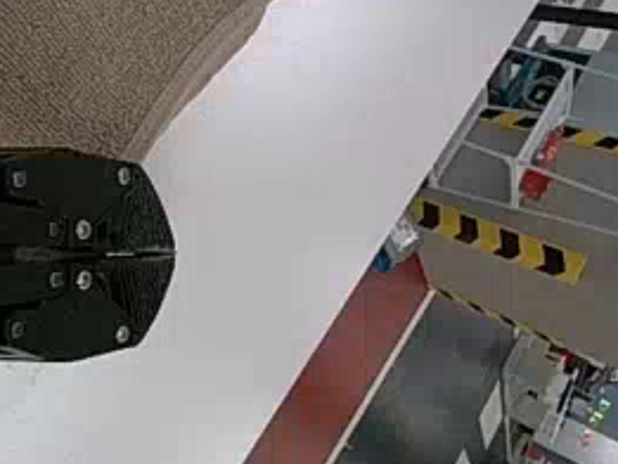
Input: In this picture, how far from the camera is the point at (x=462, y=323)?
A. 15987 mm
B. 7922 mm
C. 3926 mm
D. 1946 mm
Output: C
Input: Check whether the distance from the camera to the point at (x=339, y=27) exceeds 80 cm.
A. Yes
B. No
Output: B
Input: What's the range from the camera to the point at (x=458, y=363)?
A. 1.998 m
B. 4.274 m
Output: B
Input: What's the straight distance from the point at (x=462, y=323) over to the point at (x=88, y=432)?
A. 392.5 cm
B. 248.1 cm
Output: A
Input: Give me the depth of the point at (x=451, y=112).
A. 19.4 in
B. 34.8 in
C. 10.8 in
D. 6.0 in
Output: A
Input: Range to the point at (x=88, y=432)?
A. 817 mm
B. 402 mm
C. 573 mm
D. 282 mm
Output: D
